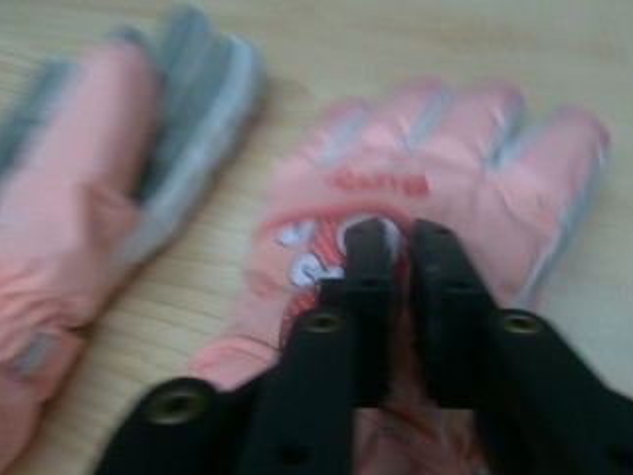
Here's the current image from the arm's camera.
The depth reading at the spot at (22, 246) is 0.138m.
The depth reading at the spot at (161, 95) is 0.174m.
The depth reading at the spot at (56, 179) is 0.144m.
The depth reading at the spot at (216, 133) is 0.176m.
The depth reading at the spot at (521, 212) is 0.124m.
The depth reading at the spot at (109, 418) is 0.149m.
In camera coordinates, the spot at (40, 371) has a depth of 0.136m.
